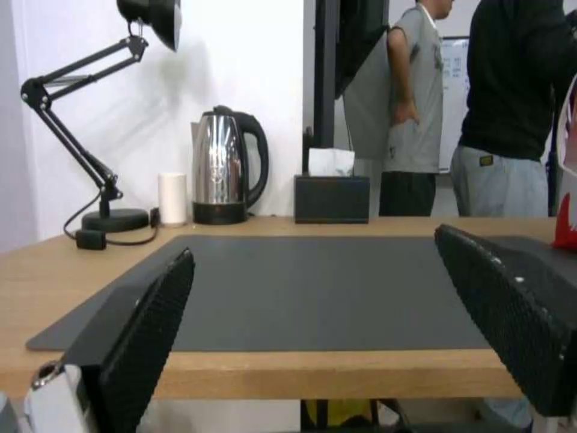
Input: From this vantage point, how far off is the dark mat at (312, 289)? Measure in cm. Digits only.
Output: 34.2
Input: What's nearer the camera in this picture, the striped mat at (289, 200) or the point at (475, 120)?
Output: not in view
